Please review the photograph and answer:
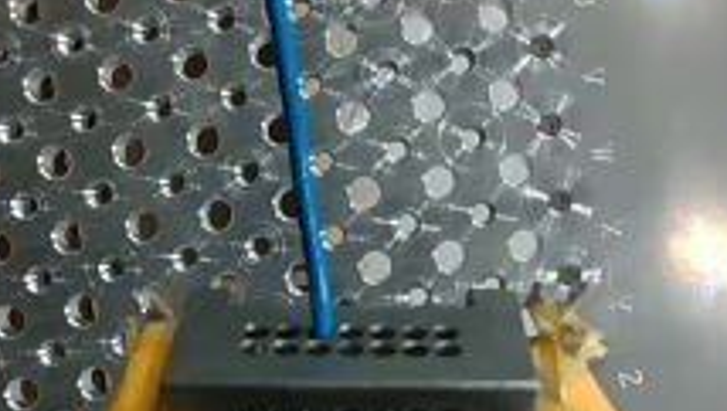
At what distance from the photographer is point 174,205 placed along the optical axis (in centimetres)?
27.2

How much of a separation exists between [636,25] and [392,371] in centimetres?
18.3

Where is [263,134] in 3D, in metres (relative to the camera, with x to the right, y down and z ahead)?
(-0.027, -0.019, 0.271)

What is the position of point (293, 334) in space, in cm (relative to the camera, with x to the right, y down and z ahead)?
(-0.8, 1.6, 12.2)

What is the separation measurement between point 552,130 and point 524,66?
0.02 m

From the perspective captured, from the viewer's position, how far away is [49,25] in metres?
0.27

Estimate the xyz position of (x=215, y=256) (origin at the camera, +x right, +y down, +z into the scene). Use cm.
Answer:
(-4.0, 1.4, 27.2)

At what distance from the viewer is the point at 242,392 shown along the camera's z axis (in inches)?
4.41

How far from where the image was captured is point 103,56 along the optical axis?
10.70 inches

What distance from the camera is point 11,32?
27.2cm

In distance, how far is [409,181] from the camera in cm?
27.1

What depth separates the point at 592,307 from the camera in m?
0.27

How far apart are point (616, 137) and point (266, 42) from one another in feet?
0.31

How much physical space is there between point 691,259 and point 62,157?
0.17 m

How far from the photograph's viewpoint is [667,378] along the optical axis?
0.27 m

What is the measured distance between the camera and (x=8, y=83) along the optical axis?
0.27m

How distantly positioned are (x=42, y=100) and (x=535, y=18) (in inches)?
5.18
